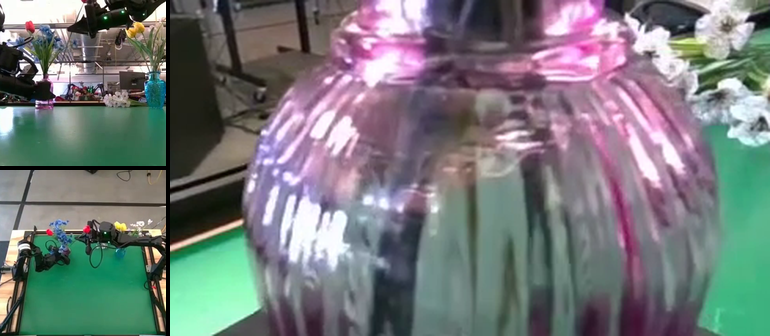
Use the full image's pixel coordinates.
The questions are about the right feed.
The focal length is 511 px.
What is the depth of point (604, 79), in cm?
6.1
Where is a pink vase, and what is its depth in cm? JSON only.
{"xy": [483, 236], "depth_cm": 5.5}
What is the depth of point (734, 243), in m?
0.200
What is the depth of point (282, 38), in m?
3.708
